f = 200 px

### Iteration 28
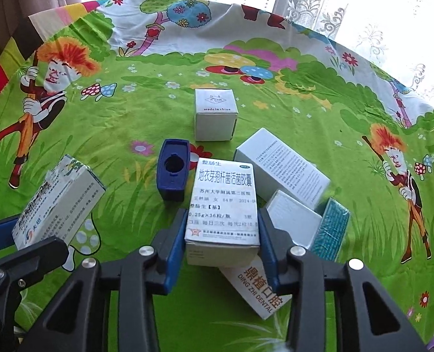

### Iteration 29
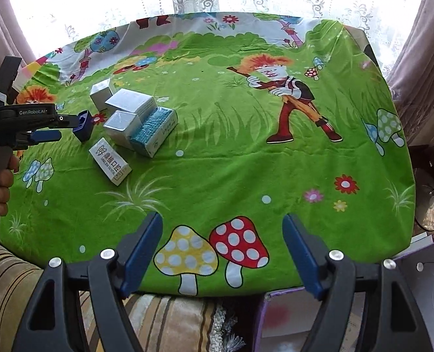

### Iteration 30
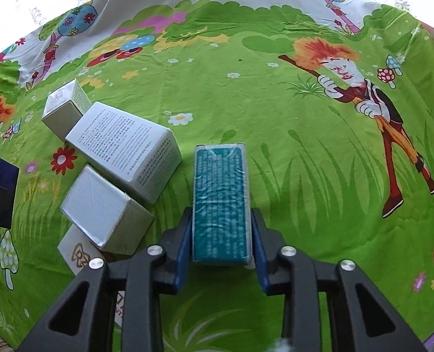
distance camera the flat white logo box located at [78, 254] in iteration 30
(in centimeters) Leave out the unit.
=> 10.5
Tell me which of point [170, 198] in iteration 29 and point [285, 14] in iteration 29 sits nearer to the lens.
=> point [170, 198] in iteration 29
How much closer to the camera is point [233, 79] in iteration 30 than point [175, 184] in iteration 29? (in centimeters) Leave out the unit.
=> 4.7
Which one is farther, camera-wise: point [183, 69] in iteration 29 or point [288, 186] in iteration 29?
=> point [183, 69] in iteration 29
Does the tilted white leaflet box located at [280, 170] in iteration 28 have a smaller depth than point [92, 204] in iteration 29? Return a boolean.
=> True
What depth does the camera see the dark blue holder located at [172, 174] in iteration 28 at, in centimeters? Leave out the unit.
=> 16.0
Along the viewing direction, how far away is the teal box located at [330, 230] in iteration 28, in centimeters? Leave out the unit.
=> 14.7
